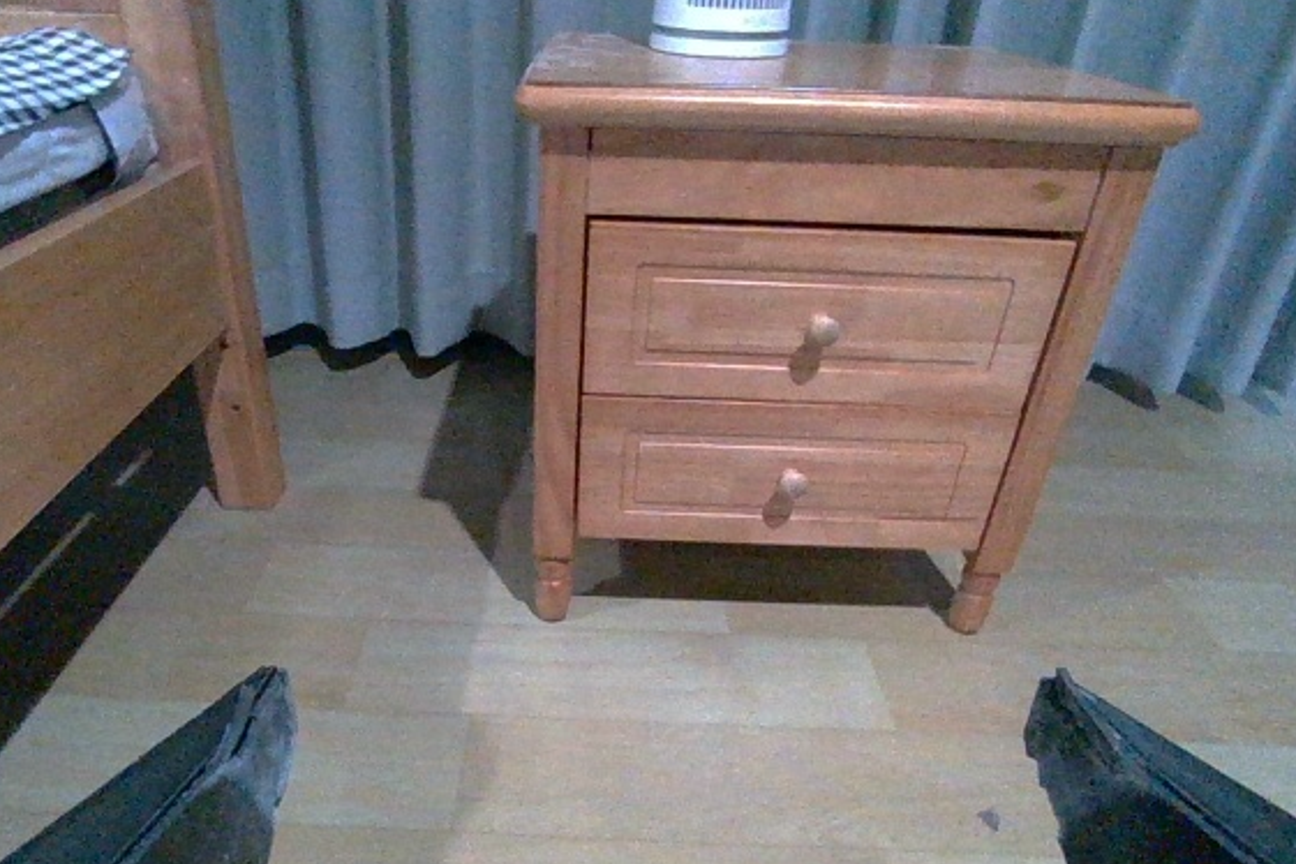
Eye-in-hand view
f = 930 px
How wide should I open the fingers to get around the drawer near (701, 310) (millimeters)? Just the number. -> 134
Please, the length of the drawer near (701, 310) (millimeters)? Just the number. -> 355
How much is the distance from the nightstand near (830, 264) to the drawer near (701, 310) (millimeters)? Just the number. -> 102
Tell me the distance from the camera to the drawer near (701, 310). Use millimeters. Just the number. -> 711
